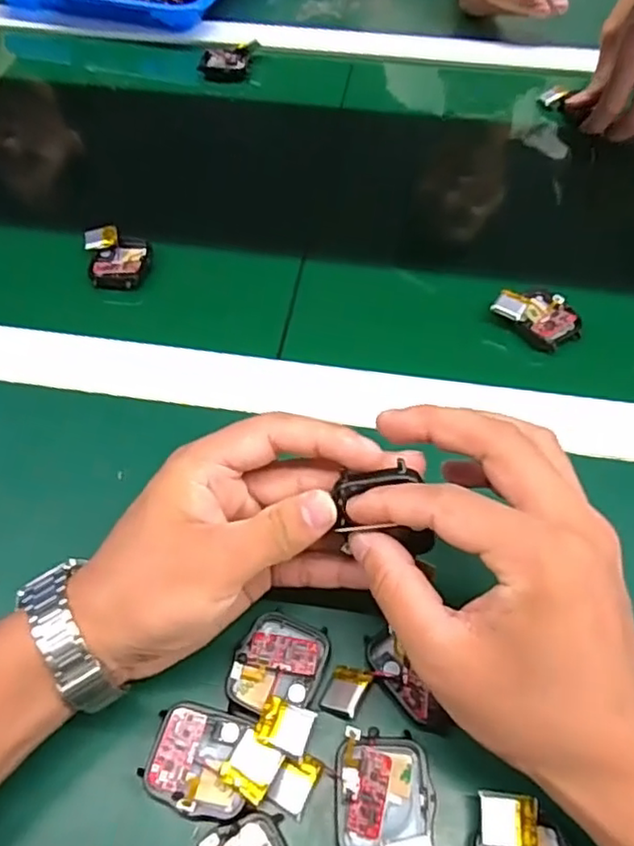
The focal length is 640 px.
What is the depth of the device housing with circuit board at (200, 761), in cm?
26.1
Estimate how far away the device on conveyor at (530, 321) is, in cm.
41.3
